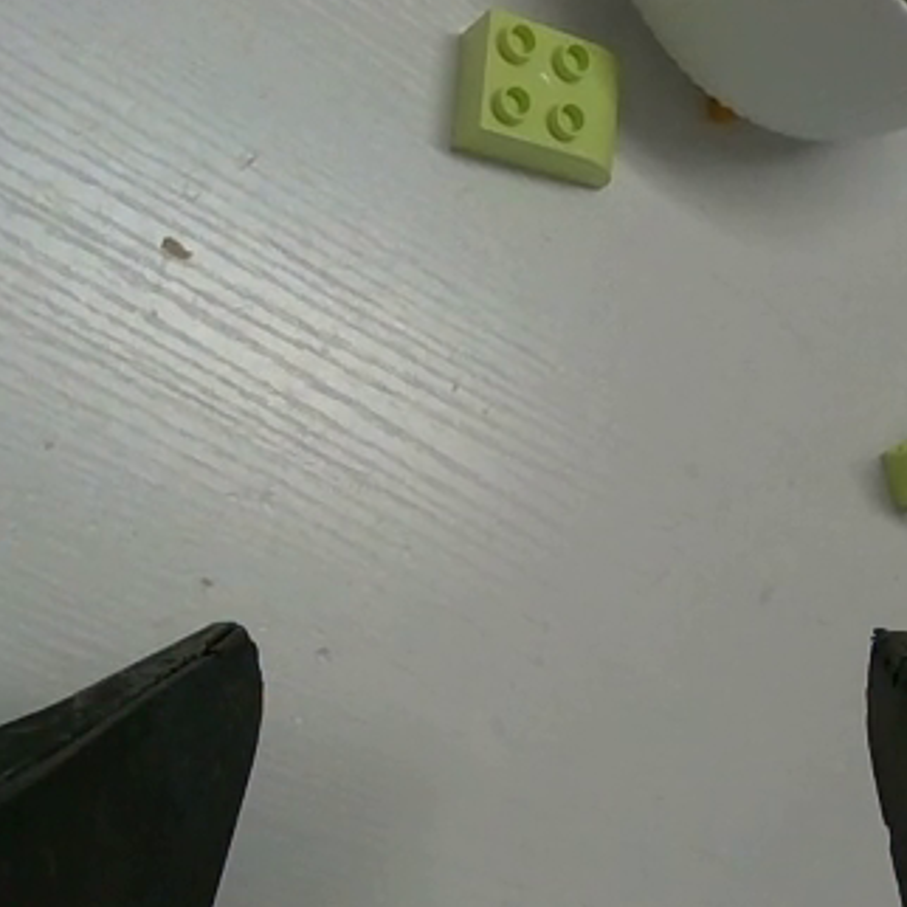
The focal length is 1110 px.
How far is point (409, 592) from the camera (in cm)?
29.4
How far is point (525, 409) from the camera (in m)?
0.309
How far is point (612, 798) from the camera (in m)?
0.328
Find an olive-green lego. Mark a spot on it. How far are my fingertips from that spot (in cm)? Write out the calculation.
Where the fingertips would meet: at (559, 653), depth: about 14.9 cm
Olive-green lego: at (536, 88), depth: about 28.7 cm
Ahead = object depth - fingertip depth = 28.7 - 14.9 = 13.8 cm
Right of the fingertips: about -1.1 cm
Down from the fingertips: about -13.1 cm
Total distance = sqrt(ahead^2 + right^2 + down^2) = sqrt(13.8^2 + (-1.1)^2 + (-13.1)^2) = 19.1 cm
